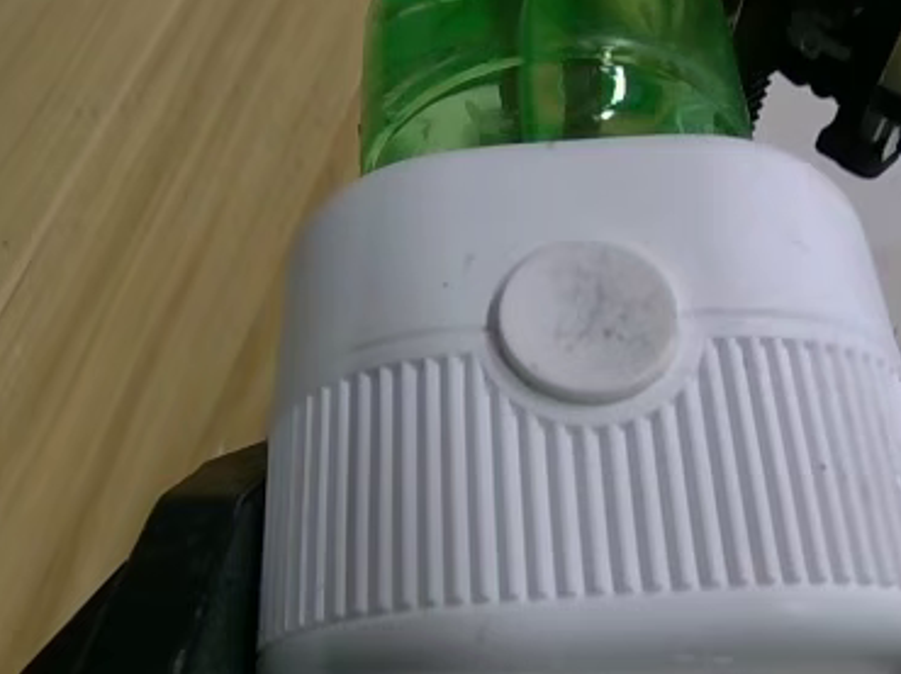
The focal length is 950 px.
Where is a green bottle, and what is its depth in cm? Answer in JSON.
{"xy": [551, 15], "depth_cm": 9.4}
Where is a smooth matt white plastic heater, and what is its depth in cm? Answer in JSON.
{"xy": [600, 490], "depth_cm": 6.2}
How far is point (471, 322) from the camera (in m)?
0.067
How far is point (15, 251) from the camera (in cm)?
27.5
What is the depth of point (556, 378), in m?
0.064
